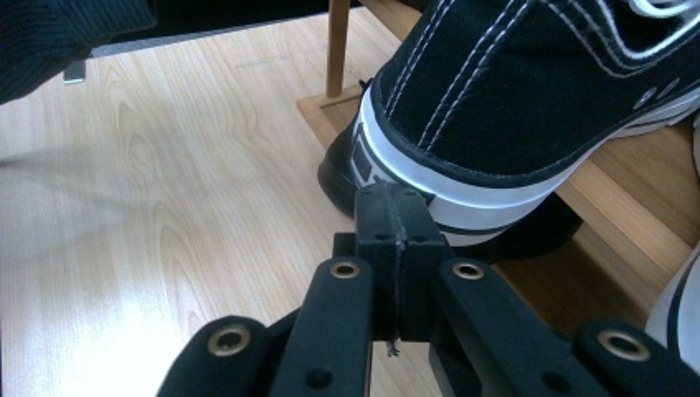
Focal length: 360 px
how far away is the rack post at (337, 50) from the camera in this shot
385 millimeters
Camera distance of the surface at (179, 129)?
397 millimeters
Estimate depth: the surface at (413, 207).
96 millimeters
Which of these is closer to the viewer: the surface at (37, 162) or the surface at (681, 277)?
the surface at (681, 277)
